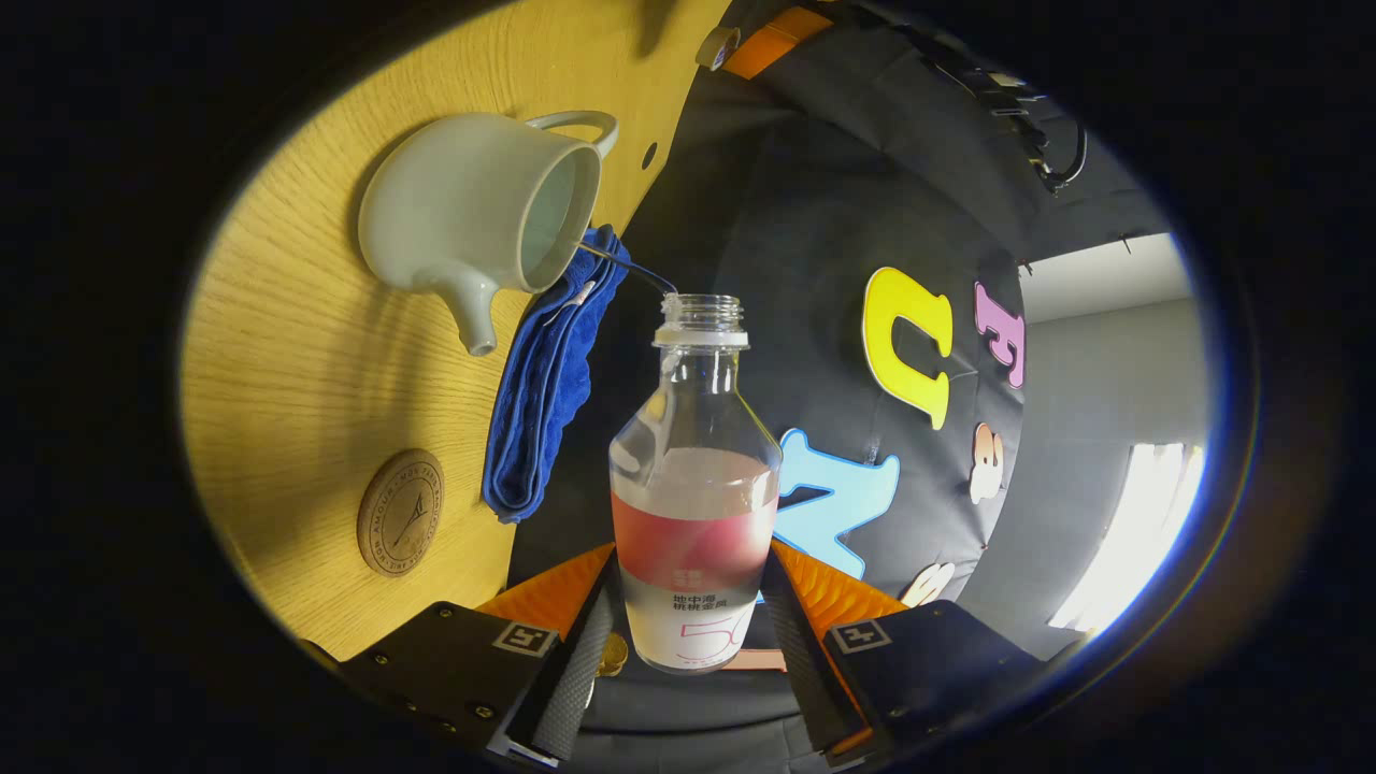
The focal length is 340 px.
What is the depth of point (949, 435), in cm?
63.7
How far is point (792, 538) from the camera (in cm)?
50.9
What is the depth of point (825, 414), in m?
0.54
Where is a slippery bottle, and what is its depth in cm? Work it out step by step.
Position in the image: (694, 455)
Endpoints: (611, 483), (777, 483)
Apparent size = 777 - 611 = 166 px
Actual size ≈ 5.2 cm
Depth = focal length · actual size / apparent size = 340 · 5.2 / 166 = 10.7 cm
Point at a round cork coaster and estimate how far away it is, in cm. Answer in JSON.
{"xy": [413, 490], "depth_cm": 11.7}
